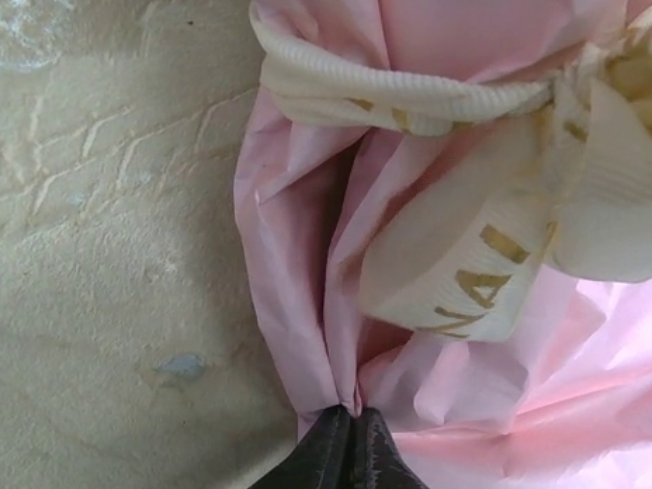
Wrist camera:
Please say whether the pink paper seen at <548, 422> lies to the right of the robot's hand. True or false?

True

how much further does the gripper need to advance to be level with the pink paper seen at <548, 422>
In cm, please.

Approx. 0.5 centimeters

